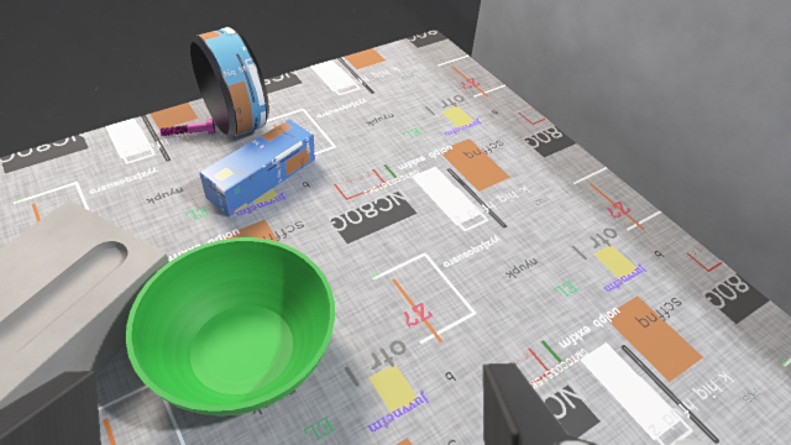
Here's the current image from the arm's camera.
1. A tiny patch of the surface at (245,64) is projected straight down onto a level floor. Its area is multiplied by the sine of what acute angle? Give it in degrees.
49
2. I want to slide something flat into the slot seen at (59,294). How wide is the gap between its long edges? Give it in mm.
25
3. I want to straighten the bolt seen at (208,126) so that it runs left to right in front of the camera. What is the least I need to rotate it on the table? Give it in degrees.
15
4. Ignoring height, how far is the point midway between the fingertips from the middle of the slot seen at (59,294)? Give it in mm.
223
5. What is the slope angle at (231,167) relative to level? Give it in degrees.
0
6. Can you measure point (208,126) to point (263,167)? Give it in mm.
90
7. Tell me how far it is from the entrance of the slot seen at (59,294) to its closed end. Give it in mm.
7
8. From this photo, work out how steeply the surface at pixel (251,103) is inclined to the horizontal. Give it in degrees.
81
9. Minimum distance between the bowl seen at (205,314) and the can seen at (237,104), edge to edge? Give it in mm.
127
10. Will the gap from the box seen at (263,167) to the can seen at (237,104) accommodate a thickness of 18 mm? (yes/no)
No
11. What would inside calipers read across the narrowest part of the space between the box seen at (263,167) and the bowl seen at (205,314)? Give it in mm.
60
